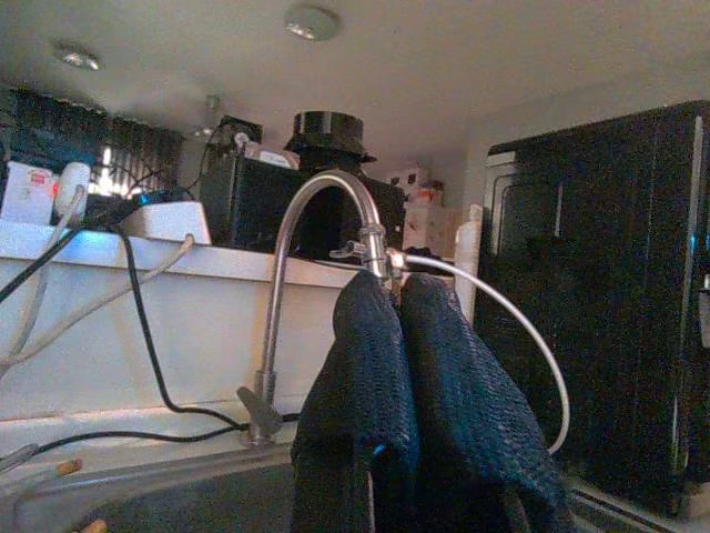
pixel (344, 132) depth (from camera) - 790 mm.
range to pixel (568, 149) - 595 mm.
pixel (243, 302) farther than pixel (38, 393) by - 132 mm.
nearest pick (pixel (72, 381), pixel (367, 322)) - Pixel (367, 322).
